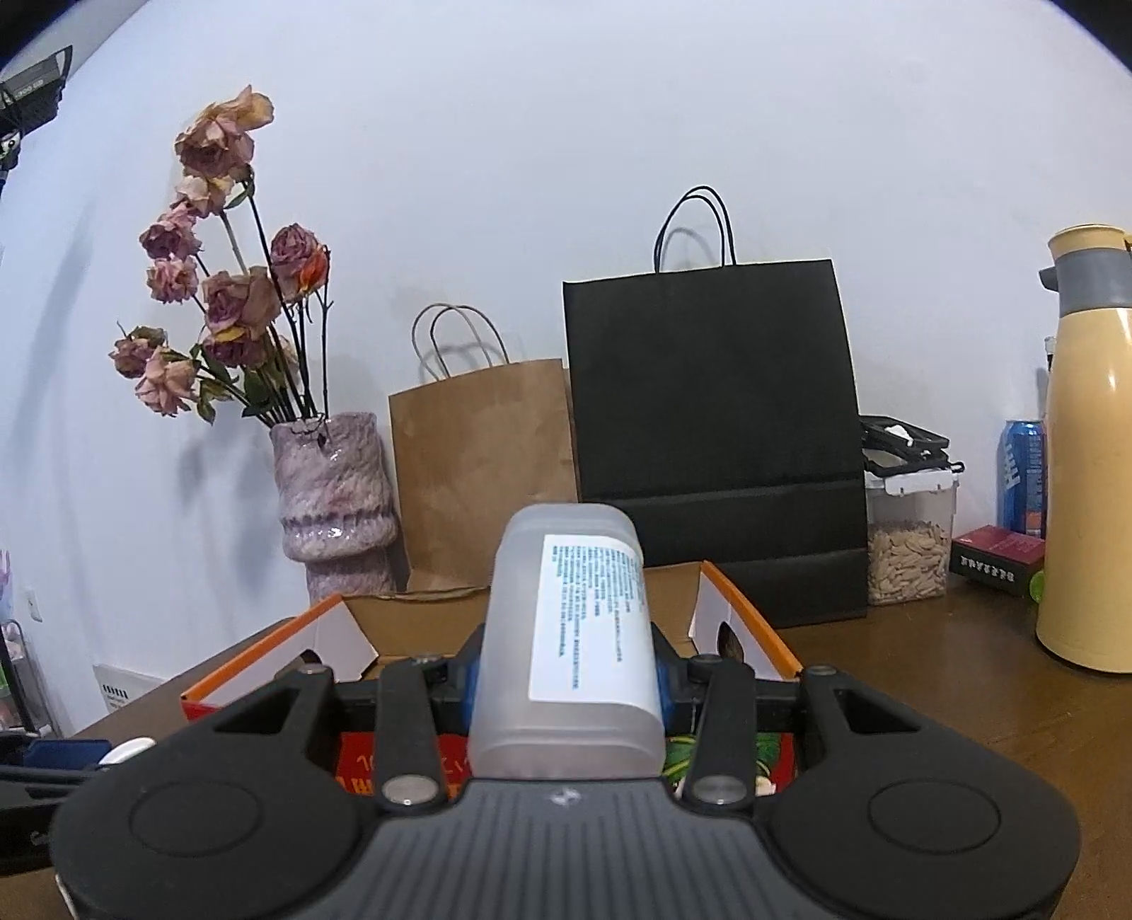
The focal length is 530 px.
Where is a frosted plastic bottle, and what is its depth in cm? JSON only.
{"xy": [567, 698], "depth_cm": 8.7}
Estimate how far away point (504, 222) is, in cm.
54.5
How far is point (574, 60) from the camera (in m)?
0.495
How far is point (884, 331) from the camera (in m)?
0.493
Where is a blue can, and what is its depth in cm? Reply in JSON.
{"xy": [1019, 477], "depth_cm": 44.2}
